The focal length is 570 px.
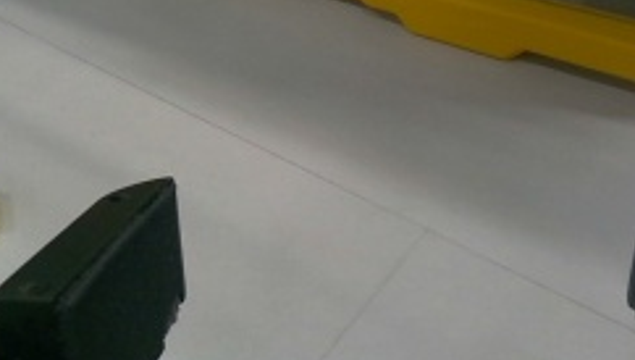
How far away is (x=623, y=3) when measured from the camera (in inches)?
8.32

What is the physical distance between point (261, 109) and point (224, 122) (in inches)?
0.67

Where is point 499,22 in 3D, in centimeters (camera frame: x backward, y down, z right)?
(-23.7, -6.7, 7.7)

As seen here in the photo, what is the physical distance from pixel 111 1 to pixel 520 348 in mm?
295

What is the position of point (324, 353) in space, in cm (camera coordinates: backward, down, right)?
(-16.8, 5.1, 0.2)

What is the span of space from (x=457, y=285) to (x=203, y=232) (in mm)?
91

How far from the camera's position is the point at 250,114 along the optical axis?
0.251 meters

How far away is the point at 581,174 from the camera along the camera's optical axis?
0.202 metres

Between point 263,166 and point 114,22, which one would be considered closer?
point 263,166

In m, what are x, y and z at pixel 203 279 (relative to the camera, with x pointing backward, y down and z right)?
(-0.193, 0.033, -0.038)

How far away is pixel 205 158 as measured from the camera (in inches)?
9.26

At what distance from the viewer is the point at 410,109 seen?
0.239 m

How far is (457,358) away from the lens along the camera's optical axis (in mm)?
161

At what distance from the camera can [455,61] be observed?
25.6cm

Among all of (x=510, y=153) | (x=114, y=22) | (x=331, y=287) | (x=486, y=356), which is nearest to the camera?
(x=486, y=356)

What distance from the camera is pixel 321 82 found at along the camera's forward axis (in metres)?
0.259

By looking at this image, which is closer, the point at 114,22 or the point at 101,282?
the point at 101,282

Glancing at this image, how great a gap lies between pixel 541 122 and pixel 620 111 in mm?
32

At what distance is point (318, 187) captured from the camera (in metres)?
0.215

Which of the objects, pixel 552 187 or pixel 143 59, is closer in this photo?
pixel 552 187

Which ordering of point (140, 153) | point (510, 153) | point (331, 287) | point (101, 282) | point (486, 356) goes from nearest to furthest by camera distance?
point (101, 282), point (486, 356), point (331, 287), point (510, 153), point (140, 153)

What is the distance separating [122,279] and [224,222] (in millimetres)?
133

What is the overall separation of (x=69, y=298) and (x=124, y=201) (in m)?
0.027
